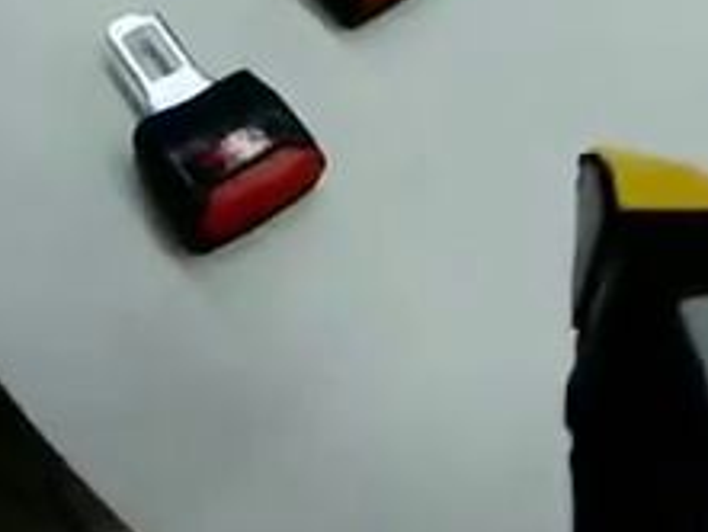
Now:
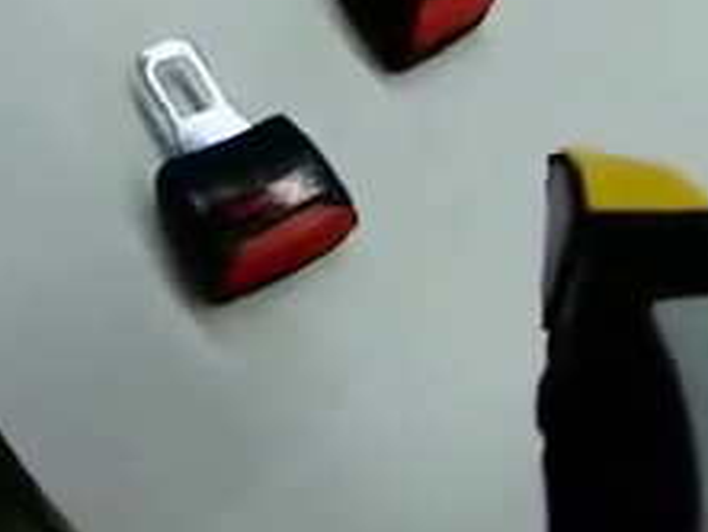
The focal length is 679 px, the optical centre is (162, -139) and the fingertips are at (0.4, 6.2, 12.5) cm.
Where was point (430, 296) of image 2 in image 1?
[404, 234]
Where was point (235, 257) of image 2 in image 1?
[210, 205]
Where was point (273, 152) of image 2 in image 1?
[240, 103]
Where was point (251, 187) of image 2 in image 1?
[222, 138]
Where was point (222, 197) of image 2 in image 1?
[195, 149]
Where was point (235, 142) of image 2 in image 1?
[203, 98]
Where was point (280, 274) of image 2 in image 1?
[257, 220]
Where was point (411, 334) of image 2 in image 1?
[390, 272]
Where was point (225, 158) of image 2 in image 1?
[196, 113]
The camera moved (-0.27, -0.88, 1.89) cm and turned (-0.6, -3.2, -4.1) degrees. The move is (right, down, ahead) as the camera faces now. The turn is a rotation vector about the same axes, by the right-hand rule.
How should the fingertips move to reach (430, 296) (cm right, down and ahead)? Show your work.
In image 1: (404, 234)
Lens distortion: too large to triangulate
Depth by eye ≈ 17.4 cm
Right of the camera ≈ 8.7 cm
Down from the camera ≈ 14.1 cm
From the fingertips = (right, down, depth) - fingertips = (8.7, 14.1, 17.4) - (0.4, 6.2, 12.5) = (8.3, 7.9, 4.9) cm
If I closed now, would that point be between the fingertips? no
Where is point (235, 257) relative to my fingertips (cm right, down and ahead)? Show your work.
In image 1: (210, 205)
Lens distortion: too large to triangulate
Depth by eye ≈ 16.4 cm
Right of the camera ≈ 2.0 cm
Down from the camera ≈ 11.0 cm
From the fingertips = (right, down, depth) - fingertips = (2.0, 11.0, 16.4) - (0.4, 6.2, 12.5) = (1.6, 4.8, 3.9) cm
If I closed now, would that point be between the fingertips? no
